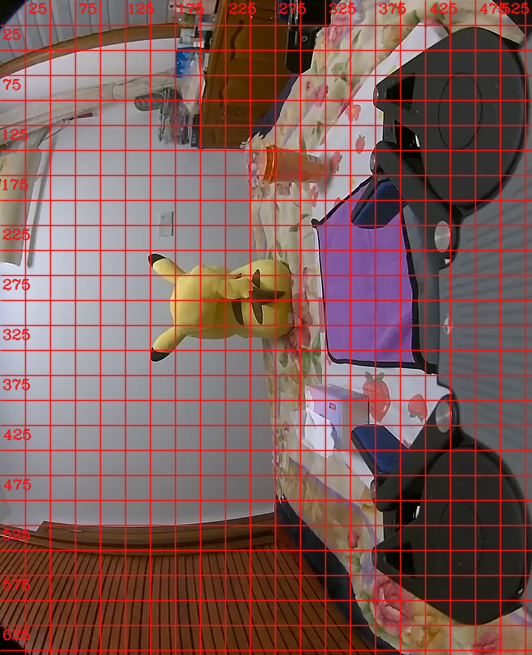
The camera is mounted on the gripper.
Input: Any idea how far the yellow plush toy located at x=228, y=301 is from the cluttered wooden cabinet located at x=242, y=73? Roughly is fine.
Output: I get 127 cm.
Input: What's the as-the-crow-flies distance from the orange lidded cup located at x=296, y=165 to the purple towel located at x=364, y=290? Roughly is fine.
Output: Best guess: 28 cm.
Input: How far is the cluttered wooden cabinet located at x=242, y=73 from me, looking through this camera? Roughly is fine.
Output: About 117 cm from the camera.
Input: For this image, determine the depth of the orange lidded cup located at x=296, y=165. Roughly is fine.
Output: 54 cm.
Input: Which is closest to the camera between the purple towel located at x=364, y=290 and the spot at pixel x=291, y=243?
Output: That would be the purple towel located at x=364, y=290.
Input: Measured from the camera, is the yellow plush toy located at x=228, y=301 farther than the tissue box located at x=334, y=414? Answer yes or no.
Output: Yes
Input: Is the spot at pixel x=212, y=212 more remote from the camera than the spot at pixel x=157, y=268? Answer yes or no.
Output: Yes
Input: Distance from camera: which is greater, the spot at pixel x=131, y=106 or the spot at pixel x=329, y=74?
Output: I'd go with the spot at pixel x=131, y=106.
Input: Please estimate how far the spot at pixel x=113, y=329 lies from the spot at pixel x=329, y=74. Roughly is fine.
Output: Looks like 170 cm.
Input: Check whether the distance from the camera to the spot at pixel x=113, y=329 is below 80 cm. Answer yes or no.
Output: No
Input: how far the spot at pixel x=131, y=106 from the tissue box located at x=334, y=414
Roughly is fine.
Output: About 241 cm apart.
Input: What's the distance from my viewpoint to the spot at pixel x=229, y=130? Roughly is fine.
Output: About 169 cm.
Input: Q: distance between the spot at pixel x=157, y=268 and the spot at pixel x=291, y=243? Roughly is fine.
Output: Roughly 45 cm.
